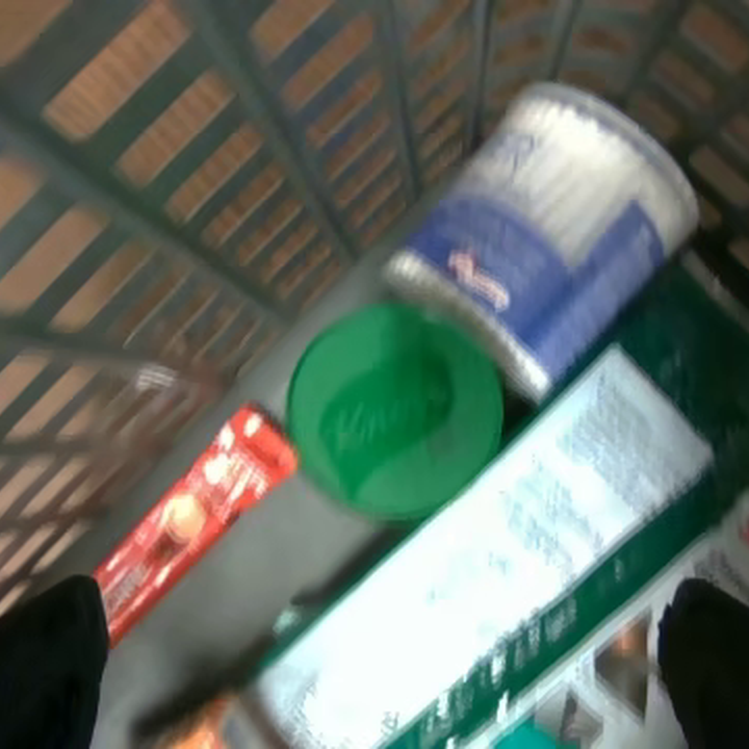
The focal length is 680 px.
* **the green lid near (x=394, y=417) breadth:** 6.4 centimetres
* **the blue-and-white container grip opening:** 8.2 centimetres
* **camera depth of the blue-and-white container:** 21.1 centimetres
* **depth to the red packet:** 28.4 centimetres
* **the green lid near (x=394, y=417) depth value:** 20.6 centimetres
